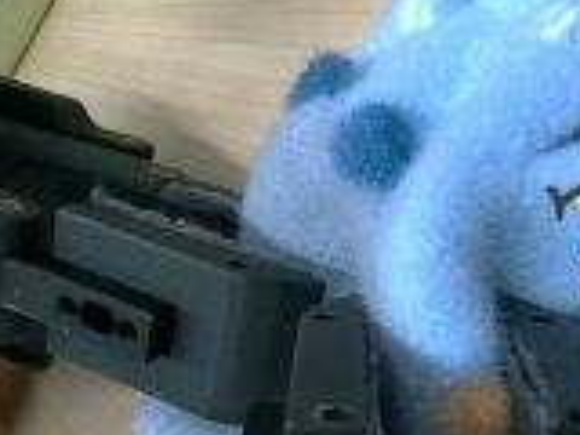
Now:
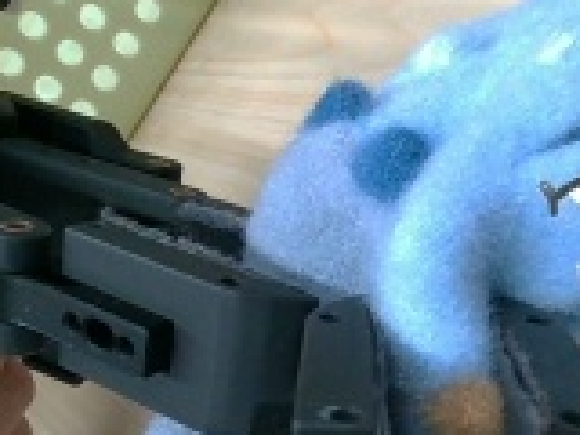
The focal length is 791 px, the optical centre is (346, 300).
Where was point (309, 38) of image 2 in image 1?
out of view
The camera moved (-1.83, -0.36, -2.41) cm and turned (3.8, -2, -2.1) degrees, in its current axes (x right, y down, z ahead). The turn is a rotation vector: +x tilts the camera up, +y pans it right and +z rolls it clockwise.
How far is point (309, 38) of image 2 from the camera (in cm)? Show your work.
In image 1: out of view, so can't triangulate
Depth by eye ~ 25.8 cm
